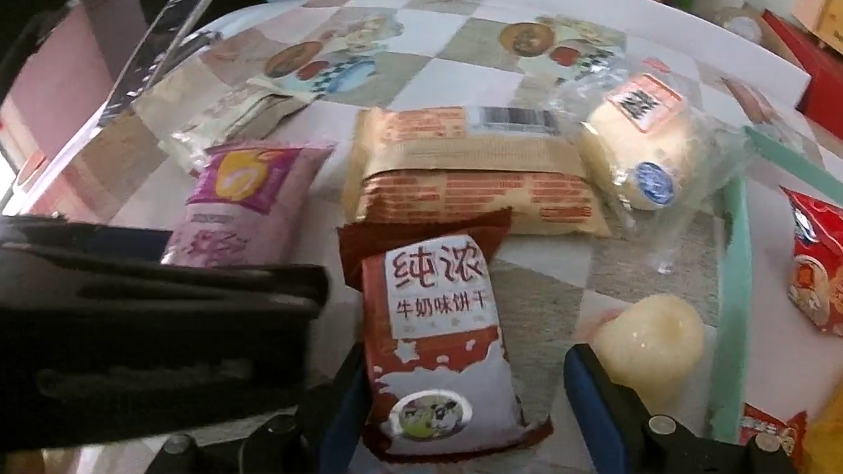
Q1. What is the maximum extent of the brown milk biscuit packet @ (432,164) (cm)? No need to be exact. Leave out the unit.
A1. 9

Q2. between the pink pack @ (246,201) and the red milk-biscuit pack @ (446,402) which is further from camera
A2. pink pack

